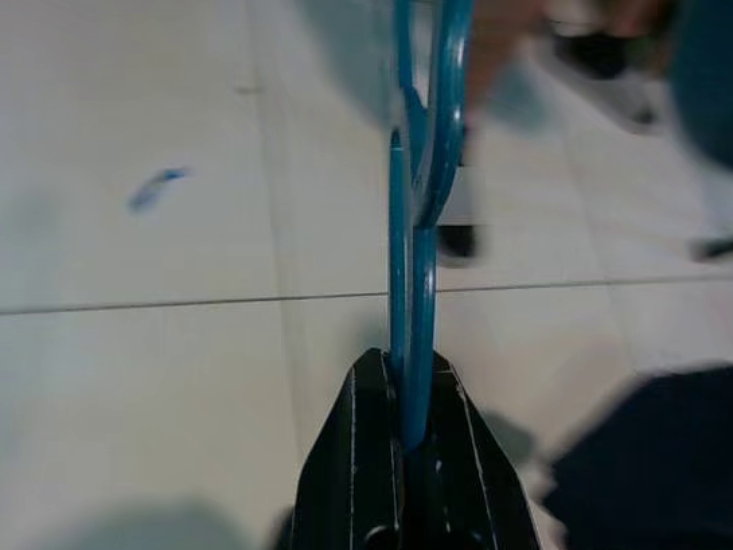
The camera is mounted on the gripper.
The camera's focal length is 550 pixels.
**Question:** how about the surface at (353, 36), is it farther than 50 centimeters from the camera
Reply YES or NO.
**Answer:** YES

**Question:** What is the true 3D distance from the surface at (388, 451) to the surface at (258, 355) (cm)?
**Answer:** 68.3 centimeters

**Question:** How far is the surface at (275, 2) from the surface at (622, 295) (cm)?
**Answer:** 76.3 centimeters

